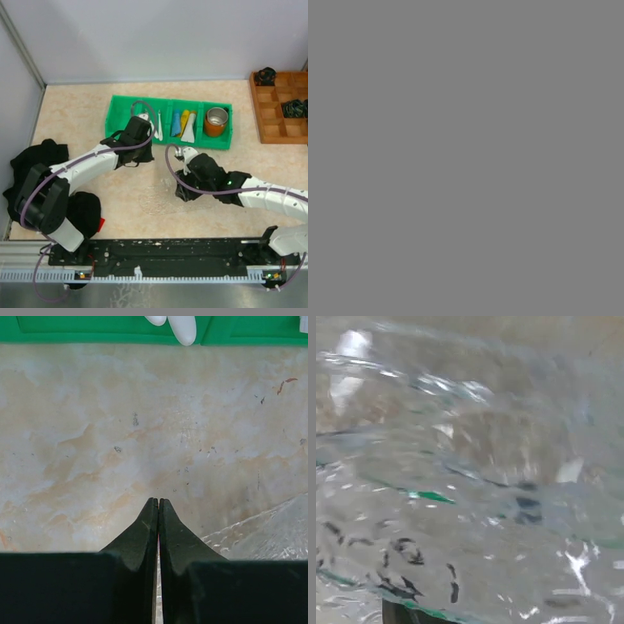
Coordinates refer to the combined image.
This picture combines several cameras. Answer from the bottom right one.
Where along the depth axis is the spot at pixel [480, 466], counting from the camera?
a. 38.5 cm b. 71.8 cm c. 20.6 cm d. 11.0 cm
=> c
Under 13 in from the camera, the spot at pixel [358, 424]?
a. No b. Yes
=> b
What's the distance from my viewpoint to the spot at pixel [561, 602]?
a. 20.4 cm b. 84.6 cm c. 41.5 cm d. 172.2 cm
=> a
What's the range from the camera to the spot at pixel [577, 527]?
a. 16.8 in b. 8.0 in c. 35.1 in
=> b
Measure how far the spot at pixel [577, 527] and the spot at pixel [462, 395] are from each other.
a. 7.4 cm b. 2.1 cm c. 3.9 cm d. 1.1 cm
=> a
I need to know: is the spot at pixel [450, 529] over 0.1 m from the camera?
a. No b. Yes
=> b
